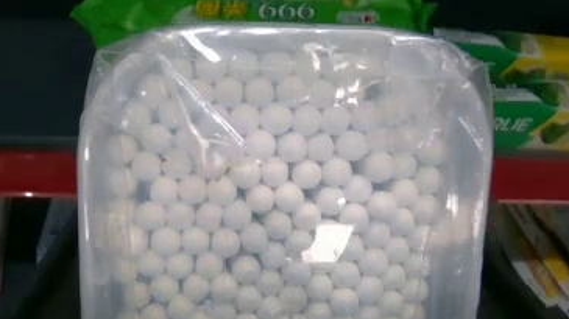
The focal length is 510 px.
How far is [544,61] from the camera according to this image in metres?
0.435

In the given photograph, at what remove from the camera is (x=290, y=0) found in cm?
32.3

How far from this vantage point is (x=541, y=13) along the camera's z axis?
1.894 feet

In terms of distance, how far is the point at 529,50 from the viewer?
436 mm

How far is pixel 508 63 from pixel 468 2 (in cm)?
16.1

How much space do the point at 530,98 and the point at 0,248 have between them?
26.78 inches

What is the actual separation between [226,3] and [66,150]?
15.6cm

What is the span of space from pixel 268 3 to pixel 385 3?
73mm

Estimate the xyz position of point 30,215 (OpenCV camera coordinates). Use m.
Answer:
(-0.398, 0.087, 0.749)

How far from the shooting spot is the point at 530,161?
0.423 meters

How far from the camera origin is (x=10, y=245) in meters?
0.716

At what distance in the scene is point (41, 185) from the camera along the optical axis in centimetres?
36.3

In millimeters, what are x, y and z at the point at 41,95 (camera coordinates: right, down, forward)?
(-190, -50, 382)

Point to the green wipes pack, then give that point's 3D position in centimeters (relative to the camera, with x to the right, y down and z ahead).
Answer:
[253,0], at (-2.0, -9.6, 31.9)

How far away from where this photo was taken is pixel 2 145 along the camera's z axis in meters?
0.348
